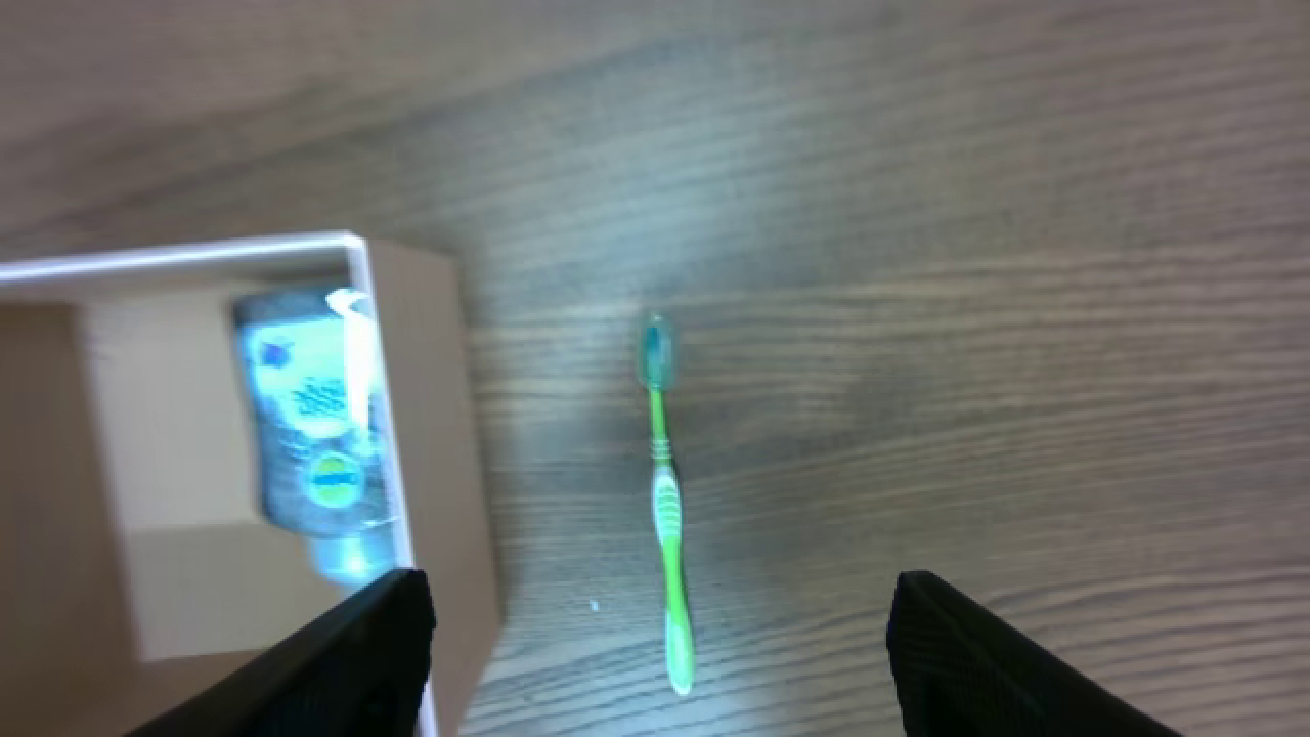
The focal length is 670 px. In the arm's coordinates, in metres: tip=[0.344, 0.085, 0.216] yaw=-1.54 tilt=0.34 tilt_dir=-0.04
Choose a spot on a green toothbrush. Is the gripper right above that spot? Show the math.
Green toothbrush: at (658, 336)
Where the gripper would land: (639, 394)
Gap right in the image ≈ 0.009 m
Gap up in the image ≈ 0.028 m
Image right, in the arm's axes = (cos(yaw), sin(yaw)) = (cos(-1.54), sin(-1.54)) = (0.031, -1.000)
Image up, in the arm's axes = (-sin(yaw), cos(yaw)) = (1.000, 0.031)
Move = gap right * image right + gap up * image up = 0.009 * (0.031, -1.000) + 0.028 * (1.000, 0.031) = (0.028, -0.008) m
Target = tip + move = (0.344, 0.085) + (0.028, -0.008) = (0.372, 0.077) m
Length of the move = sqrt(0.028^2 + (-0.008)^2) = 0.029 m
Lined up (within 0.02 m)? 0.029 >= 0.02, so no
